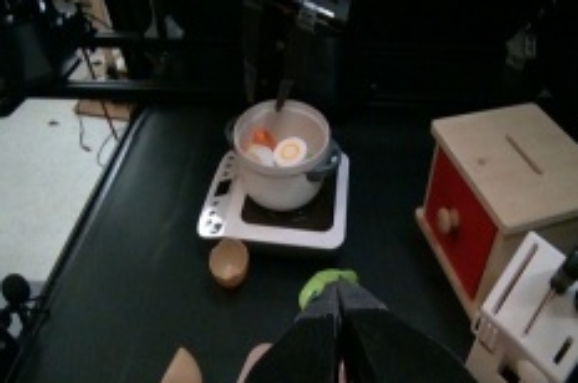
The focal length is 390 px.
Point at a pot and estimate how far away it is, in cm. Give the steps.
Position in the image: (290, 187)
Edges: (240, 173), (330, 132)
Apparent size = √((330 - 240)² + (173 - 132)²) = 99 px
Actual size ≈ 11.6 cm
Depth = focal length × actual size / apparent size = 390 × 11.6 / 99 = 45.7 cm
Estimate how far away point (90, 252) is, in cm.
46.8
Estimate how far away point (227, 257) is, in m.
0.444
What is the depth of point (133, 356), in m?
0.389
